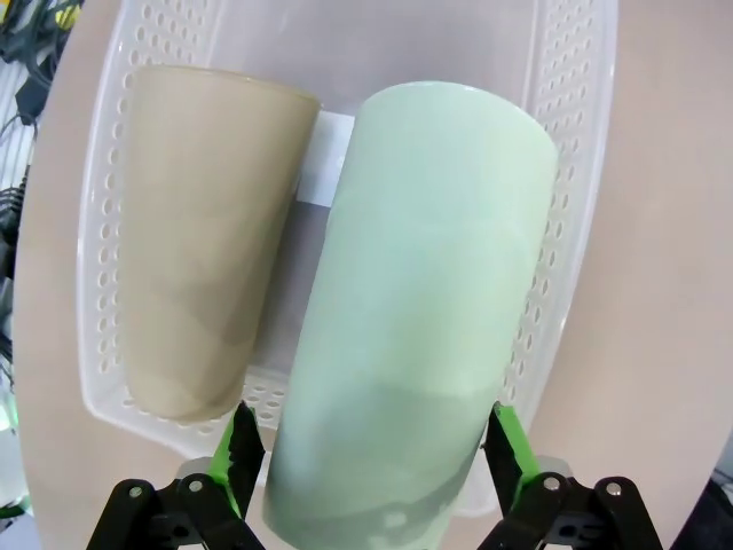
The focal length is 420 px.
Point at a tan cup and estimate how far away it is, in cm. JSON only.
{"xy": [218, 140], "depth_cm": 13.3}
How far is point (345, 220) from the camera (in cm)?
12.3
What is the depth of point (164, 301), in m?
0.157
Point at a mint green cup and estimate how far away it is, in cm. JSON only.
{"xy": [439, 217], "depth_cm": 11.0}
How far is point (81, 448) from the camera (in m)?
0.266
